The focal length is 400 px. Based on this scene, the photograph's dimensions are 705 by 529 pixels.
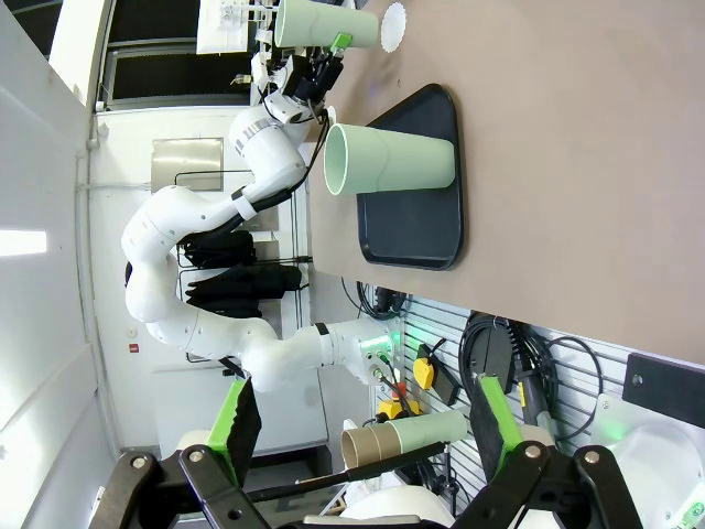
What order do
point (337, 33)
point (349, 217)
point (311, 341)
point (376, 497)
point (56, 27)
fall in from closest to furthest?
point (337, 33) → point (376, 497) → point (349, 217) → point (311, 341) → point (56, 27)

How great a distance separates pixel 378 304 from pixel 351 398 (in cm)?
275.9

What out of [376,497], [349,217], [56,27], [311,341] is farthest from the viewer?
[56,27]

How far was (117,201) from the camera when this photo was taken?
3572 mm

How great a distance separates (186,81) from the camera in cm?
382.4

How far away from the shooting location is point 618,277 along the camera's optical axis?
0.291 metres

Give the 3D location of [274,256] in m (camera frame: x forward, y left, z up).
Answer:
(4.304, 0.879, 0.210)

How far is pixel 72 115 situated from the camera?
284.9 centimetres

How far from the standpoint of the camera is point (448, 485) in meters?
0.726

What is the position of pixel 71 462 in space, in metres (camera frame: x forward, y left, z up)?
(2.442, 2.364, -1.554)

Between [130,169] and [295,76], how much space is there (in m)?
3.778

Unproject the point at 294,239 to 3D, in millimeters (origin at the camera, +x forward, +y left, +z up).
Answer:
(4367, 669, 395)

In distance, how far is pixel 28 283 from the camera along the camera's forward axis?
7.246ft

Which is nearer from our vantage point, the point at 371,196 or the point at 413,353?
the point at 371,196

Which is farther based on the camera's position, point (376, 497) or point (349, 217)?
point (349, 217)

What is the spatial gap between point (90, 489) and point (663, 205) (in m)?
4.144

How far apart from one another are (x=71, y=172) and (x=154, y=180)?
90.9 cm

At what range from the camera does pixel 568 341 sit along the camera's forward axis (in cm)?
51.0

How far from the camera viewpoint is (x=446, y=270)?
1.792 feet

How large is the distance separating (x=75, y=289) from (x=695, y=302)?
417.6 centimetres

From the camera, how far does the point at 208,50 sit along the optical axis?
257.0cm

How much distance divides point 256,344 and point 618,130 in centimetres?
83.2
